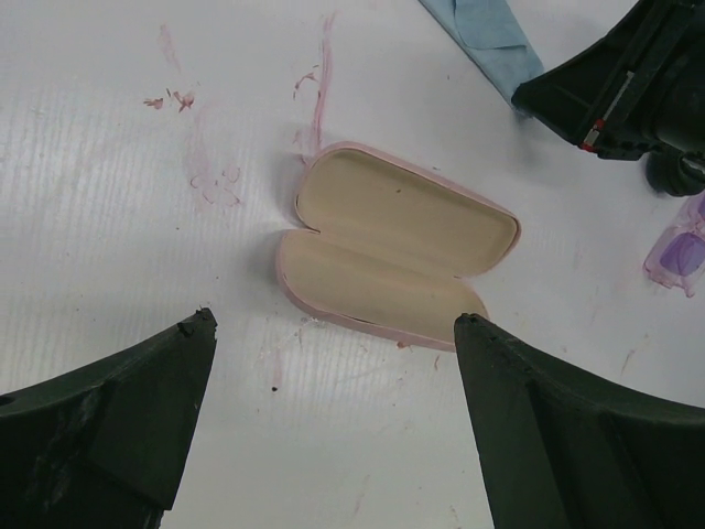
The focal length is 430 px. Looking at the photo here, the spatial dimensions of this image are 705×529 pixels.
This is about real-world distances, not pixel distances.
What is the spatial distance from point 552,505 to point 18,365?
0.804ft

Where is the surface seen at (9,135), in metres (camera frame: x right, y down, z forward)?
(-0.166, -0.065, 0.205)

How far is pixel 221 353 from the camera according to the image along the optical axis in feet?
0.843

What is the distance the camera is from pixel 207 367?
14.3cm

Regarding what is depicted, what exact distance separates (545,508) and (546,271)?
0.319m

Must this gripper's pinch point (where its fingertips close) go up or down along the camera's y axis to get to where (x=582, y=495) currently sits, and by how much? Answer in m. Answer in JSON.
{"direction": "down", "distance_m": 0.018}

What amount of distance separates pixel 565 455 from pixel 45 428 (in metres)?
0.087

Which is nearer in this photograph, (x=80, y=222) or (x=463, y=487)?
(x=80, y=222)

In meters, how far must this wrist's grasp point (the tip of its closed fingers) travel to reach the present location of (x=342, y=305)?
0.114

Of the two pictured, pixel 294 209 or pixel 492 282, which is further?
pixel 492 282

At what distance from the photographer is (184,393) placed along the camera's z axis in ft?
0.399

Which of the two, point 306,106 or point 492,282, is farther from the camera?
point 492,282

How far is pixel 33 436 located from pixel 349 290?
9.00 inches

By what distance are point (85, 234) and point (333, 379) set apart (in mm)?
170

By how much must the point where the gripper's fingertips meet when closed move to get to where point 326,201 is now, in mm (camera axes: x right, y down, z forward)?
(-11, -60, 113)

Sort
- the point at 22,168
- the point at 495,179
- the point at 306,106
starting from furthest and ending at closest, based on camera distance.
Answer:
the point at 495,179
the point at 306,106
the point at 22,168

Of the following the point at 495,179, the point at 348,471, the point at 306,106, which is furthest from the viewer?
the point at 495,179

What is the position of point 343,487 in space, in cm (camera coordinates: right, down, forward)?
(-0.9, 15.3, 30.0)

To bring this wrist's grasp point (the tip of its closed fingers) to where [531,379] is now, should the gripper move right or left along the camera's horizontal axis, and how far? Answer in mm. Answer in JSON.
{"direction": "right", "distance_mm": 43}

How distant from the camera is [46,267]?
21.6cm

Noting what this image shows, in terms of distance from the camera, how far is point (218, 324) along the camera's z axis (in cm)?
25.5

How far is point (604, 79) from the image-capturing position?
0.270m

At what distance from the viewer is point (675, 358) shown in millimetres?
471

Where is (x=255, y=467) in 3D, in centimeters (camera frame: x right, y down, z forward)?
(-6.4, 12.5, 27.1)

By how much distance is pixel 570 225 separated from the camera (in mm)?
380

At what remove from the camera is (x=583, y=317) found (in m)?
0.398

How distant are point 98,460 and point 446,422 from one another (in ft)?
0.966
